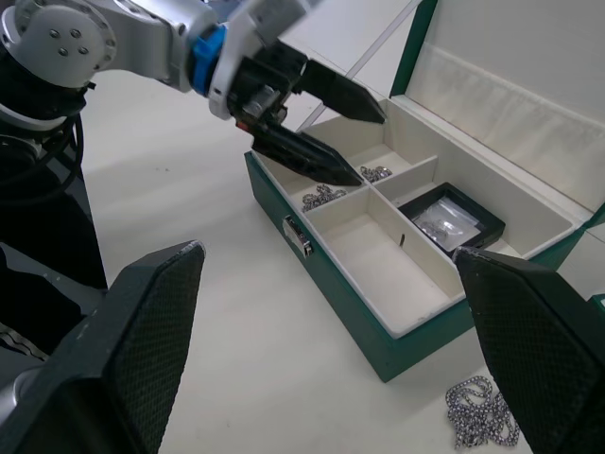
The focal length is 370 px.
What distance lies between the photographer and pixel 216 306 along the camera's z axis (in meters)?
0.304

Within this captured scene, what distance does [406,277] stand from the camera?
305mm

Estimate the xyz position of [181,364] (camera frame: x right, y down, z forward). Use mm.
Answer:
(-28, 31, 83)

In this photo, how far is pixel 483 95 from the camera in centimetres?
32.0

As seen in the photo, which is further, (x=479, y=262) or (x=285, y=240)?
(x=285, y=240)

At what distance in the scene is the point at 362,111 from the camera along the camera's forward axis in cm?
28.5

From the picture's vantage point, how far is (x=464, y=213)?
1.090 feet

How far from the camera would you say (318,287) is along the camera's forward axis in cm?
30.9

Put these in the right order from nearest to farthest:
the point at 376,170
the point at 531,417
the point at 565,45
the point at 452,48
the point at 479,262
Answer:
the point at 531,417, the point at 479,262, the point at 565,45, the point at 452,48, the point at 376,170

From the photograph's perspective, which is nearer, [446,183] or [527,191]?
[527,191]

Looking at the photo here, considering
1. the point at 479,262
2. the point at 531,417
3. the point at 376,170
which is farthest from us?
the point at 376,170

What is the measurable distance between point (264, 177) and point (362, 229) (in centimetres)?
10.2

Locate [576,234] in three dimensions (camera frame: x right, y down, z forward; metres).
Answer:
(0.191, 0.006, 0.256)

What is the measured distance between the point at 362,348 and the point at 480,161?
0.188 metres

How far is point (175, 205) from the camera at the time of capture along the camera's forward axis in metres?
0.391

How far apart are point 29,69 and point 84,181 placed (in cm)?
22.1

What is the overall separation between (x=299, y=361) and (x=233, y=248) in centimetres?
12.5

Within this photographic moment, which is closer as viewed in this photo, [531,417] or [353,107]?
[531,417]

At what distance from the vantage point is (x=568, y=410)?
63 mm

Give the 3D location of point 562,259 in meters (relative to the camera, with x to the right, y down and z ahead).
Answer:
(0.197, 0.026, 0.276)

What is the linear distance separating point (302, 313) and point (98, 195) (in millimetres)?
279

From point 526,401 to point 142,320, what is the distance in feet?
0.250

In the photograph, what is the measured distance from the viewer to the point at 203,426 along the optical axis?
244mm
